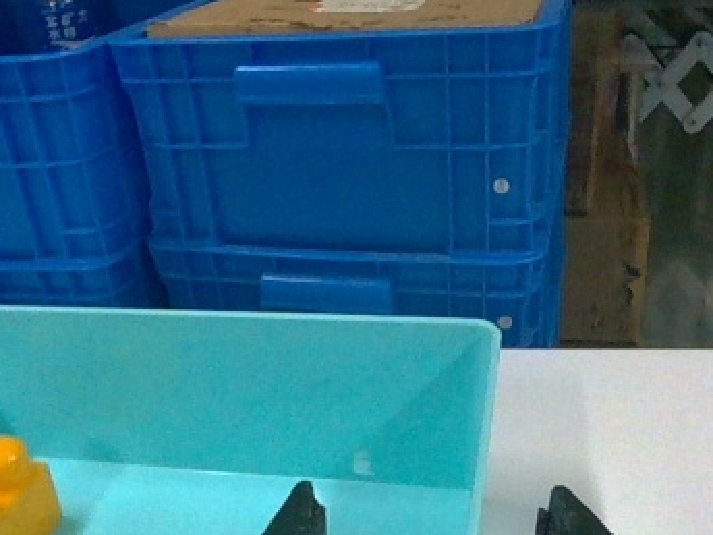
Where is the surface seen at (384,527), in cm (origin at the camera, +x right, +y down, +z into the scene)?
(1.3, 13.0, 40.7)

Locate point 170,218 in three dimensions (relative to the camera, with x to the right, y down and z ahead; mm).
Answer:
(-144, -36, 645)

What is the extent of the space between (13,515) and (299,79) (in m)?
0.321

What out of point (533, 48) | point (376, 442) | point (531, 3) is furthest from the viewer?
point (531, 3)

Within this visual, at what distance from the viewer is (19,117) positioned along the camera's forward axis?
59.4 cm

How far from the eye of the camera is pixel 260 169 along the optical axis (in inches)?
23.95

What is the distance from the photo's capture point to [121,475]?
45.8 cm

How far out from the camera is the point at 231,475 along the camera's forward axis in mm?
453

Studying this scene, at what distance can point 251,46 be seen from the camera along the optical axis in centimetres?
56.6

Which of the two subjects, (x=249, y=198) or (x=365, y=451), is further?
(x=249, y=198)

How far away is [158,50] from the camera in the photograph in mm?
586

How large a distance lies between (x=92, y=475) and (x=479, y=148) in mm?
319

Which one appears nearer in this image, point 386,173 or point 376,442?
point 376,442

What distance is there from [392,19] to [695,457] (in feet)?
1.227

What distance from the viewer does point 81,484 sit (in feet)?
1.491

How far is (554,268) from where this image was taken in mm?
734

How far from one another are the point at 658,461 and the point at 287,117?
1.078 ft
